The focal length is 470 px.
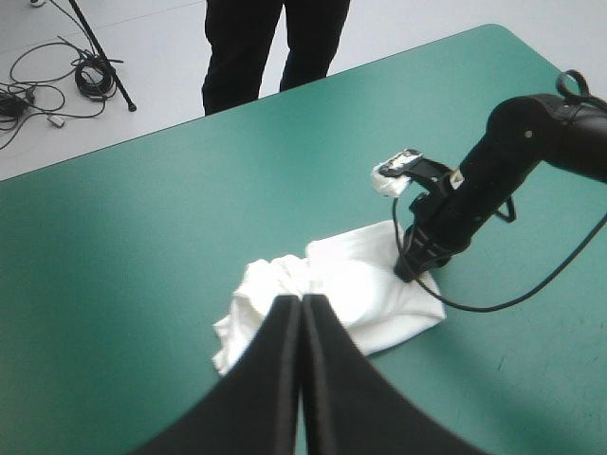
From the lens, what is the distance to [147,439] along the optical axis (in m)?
0.47

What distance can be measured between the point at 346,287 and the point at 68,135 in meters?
1.68

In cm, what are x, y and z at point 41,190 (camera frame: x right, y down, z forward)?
(-35.2, -1.9, 64.5)

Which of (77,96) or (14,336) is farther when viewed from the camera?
(77,96)

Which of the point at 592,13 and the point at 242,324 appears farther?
the point at 592,13

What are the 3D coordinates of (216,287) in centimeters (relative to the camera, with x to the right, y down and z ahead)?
(-9.9, 10.0, 56.2)

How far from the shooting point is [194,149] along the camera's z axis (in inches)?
27.33

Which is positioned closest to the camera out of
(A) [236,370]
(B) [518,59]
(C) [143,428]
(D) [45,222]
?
(A) [236,370]

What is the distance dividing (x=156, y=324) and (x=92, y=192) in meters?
0.22

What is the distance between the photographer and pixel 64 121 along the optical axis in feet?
6.24

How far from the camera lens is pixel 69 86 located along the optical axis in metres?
2.02

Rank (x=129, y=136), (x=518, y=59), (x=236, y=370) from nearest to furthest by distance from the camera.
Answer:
(x=236, y=370), (x=518, y=59), (x=129, y=136)

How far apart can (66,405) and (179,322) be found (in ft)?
0.44

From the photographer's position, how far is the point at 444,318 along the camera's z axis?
21.29 inches

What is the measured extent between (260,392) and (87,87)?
2.15 metres

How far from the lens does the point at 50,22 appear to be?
2284mm

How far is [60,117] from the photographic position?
6.293 feet

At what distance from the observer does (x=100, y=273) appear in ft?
1.88

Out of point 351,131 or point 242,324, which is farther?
point 351,131

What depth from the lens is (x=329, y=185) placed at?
2.157 ft

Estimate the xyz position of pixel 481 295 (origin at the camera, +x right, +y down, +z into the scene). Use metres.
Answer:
(0.217, 0.109, 0.563)

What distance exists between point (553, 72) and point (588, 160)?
550 millimetres

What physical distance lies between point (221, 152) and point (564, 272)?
483mm
